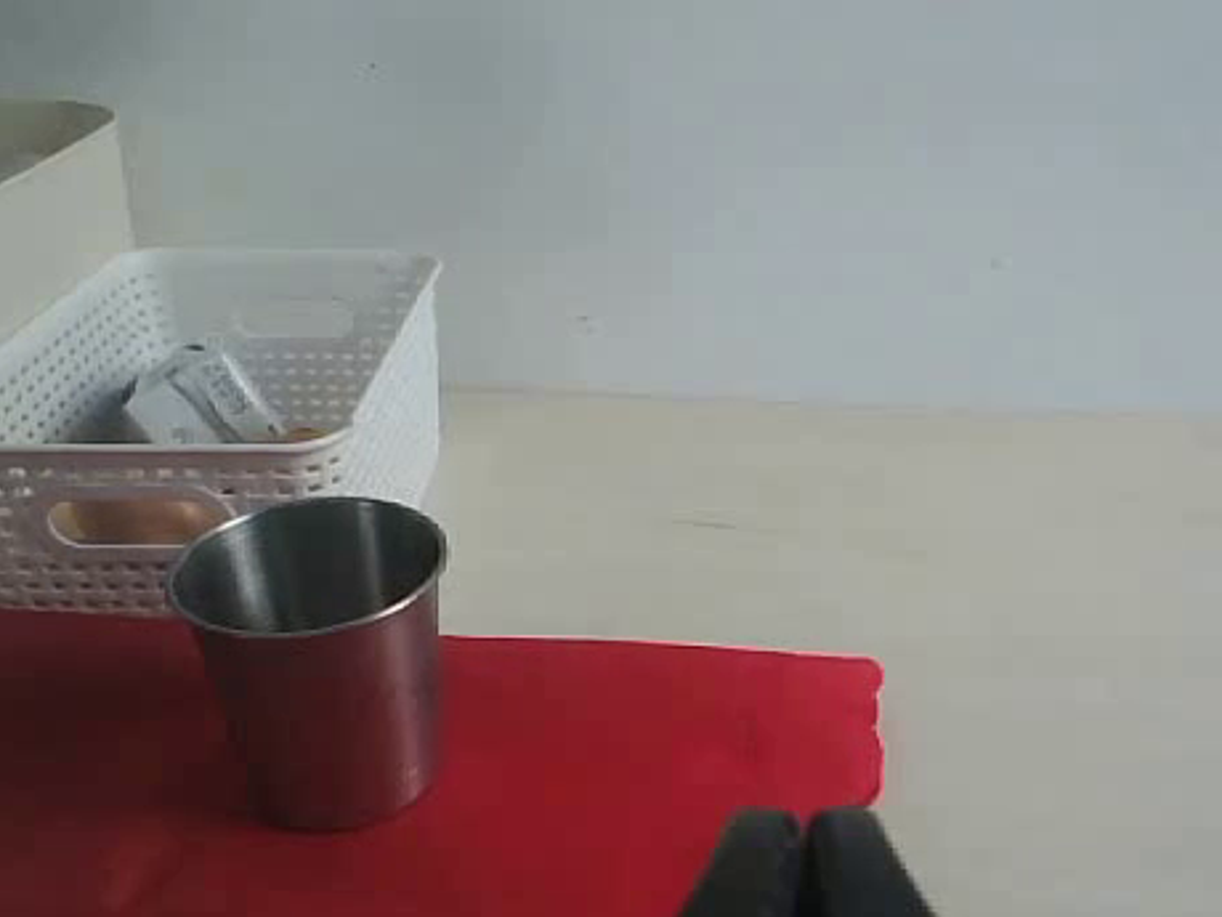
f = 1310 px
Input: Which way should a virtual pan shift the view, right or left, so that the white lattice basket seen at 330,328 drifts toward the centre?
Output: left
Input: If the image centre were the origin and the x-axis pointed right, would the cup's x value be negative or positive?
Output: negative
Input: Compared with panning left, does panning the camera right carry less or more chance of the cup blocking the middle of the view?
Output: less
